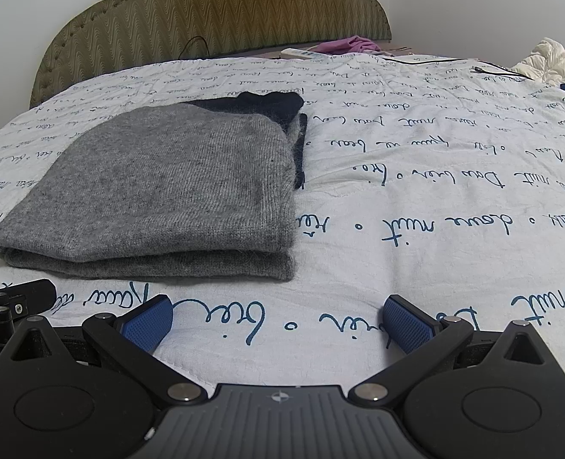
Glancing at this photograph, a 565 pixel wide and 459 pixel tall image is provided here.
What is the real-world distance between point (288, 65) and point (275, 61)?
65 mm

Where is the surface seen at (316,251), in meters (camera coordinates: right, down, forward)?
(0.018, 0.011, 0.162)

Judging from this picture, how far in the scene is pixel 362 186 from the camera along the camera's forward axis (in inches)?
8.10

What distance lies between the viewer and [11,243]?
14.0cm

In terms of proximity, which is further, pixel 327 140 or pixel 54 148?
pixel 54 148

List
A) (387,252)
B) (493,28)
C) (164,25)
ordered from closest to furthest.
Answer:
(387,252)
(164,25)
(493,28)

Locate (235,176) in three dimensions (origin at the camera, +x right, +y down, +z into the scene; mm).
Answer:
(-25, -28, 166)

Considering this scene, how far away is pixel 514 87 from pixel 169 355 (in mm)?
683

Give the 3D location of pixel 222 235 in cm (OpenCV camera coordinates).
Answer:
(-2.5, 0.2, 13.2)

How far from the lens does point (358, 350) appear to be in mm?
120

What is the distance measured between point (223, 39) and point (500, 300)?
130.7cm

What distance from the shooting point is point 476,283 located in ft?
0.437

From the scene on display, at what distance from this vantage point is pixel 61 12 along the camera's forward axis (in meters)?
0.664

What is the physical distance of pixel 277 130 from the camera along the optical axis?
182 mm

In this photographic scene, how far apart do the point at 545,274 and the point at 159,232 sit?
7.91 inches

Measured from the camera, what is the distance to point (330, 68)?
56.9 cm

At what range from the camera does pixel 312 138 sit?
273 millimetres

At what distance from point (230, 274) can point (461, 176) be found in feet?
0.608

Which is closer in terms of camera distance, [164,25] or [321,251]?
[321,251]

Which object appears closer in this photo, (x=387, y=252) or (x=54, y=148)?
(x=387, y=252)

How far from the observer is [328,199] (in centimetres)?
19.5

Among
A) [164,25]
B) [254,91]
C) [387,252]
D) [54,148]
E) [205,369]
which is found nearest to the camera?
[205,369]

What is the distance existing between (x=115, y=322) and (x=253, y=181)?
9.7 cm
